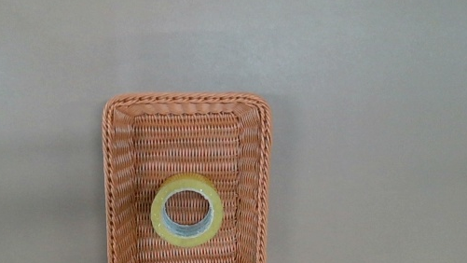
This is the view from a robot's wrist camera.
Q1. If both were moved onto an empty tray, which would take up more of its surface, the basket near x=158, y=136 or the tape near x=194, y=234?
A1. the basket

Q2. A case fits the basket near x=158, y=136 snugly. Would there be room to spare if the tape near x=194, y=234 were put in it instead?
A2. yes

